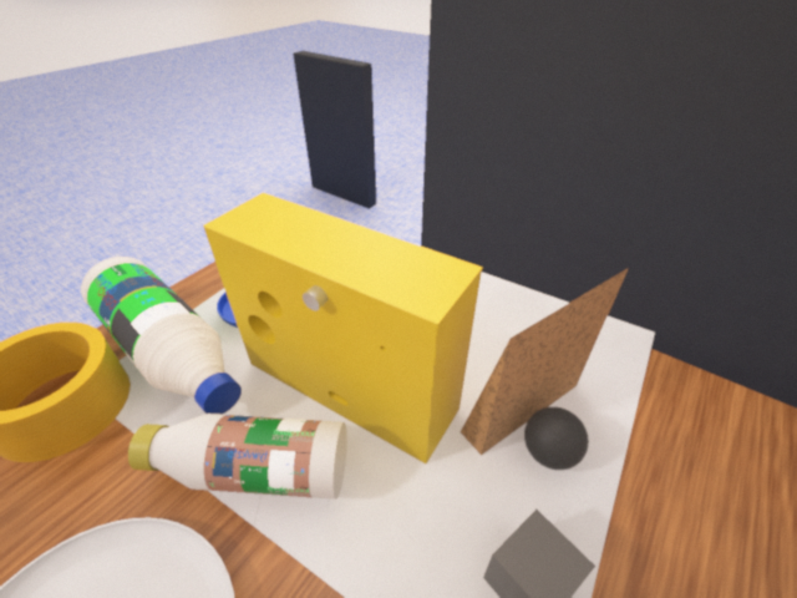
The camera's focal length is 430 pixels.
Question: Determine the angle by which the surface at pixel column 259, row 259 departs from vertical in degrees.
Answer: 0

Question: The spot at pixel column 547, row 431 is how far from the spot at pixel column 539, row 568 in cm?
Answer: 8

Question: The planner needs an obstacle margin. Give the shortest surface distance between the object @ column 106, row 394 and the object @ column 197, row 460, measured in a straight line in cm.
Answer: 5

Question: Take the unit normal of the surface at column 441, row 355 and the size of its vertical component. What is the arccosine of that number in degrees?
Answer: 90

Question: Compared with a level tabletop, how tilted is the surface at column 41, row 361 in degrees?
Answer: 90

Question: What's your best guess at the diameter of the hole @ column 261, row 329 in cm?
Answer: 3

